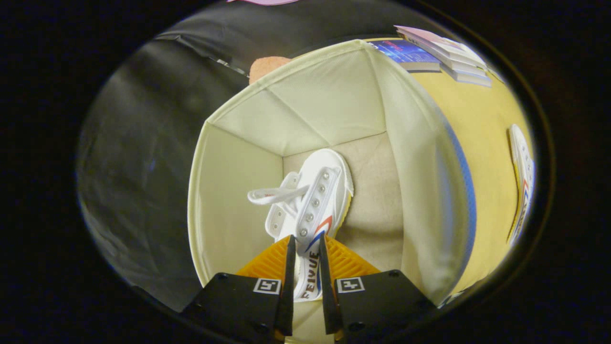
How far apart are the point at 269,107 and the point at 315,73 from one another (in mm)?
57

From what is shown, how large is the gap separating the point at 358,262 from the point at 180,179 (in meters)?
0.498

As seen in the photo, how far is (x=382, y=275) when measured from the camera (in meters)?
0.063

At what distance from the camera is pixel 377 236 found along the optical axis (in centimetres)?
17.7

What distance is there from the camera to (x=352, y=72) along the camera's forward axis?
0.089m

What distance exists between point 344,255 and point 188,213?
0.484 ft

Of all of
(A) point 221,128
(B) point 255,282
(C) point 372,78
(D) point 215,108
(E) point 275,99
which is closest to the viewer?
(B) point 255,282

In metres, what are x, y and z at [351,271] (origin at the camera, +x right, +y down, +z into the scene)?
(0.027, 0.067, 0.079)

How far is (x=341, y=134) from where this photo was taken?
0.188 meters

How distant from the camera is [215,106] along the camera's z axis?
423 mm

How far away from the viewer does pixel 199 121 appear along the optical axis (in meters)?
0.386

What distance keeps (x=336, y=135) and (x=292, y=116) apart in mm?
70

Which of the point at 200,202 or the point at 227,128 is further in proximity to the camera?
the point at 227,128

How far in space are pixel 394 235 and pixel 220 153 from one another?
9.47 inches

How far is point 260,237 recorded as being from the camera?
194 millimetres

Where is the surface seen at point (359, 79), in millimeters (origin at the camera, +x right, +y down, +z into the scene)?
(39, -89, 95)

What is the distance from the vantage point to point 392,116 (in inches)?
4.85

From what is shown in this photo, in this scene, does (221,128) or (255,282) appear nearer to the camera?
(255,282)

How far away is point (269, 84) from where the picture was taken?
3.89 inches

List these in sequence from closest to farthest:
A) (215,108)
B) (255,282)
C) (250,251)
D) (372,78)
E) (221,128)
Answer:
(255,282) → (372,78) → (221,128) → (250,251) → (215,108)

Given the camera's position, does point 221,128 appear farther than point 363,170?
No

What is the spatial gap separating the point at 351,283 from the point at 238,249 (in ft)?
0.492

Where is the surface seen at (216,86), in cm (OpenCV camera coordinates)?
(-33.8, -38.5, 39.8)
